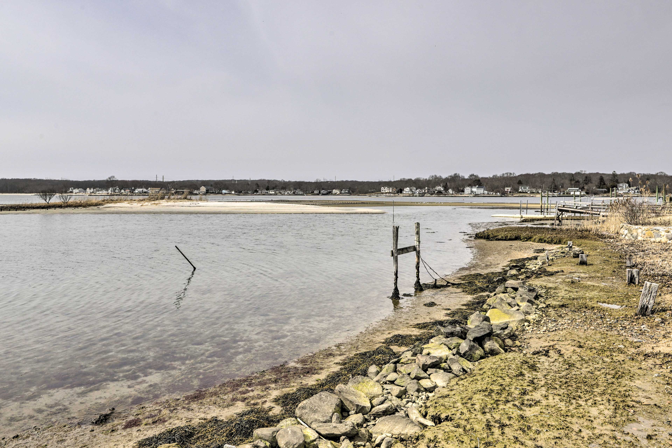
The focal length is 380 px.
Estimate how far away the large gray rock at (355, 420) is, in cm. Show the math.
Endpoints: (345, 420), (365, 420)
True span ~ 29.2 cm
Span in pixels = 365 - 345 = 20 px
Distance = focal length * true span / span in pixels = 380 * 29.2 / 20 = 554.8 cm
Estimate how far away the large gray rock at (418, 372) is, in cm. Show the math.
Endpoints: (415, 366), (429, 378)
True span ~ 31.5 cm
Span in pixels = sqrt((429 - 415)**2 + (378 - 366)**2) = 18 px
Distance = focal length * true span / span in pixels = 380 * 31.5 / 18 = 665.0 cm
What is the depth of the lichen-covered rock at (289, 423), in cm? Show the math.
Endpoints: (276, 426), (298, 421)
True span ~ 32.9 cm
Span in pixels = sqrt((298 - 276)**2 + (426 - 421)**2) = 23 px
Distance = focal length * true span / span in pixels = 380 * 32.9 / 23 = 543.6 cm
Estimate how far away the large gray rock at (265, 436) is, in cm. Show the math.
Endpoints: (253, 440), (280, 427)
True span ~ 39.6 cm
Span in pixels = sqrt((280 - 253)**2 + (440 - 427)**2) = 30 px
Distance = focal length * true span / span in pixels = 380 * 39.6 / 30 = 501.6 cm
